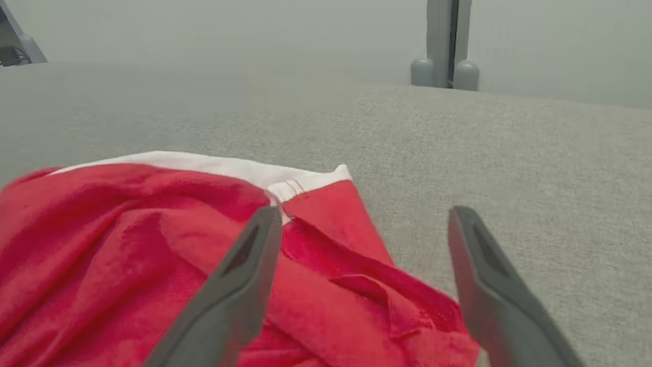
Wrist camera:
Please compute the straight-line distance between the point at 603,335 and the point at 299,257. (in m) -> About 0.146 meters.
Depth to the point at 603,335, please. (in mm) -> About 177 millimeters.
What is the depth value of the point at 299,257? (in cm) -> About 21.0 centimeters.
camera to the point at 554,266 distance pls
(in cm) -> About 20.6 centimeters.
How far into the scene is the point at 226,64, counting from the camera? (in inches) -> About 33.5 inches.
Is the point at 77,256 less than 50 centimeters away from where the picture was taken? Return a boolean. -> True
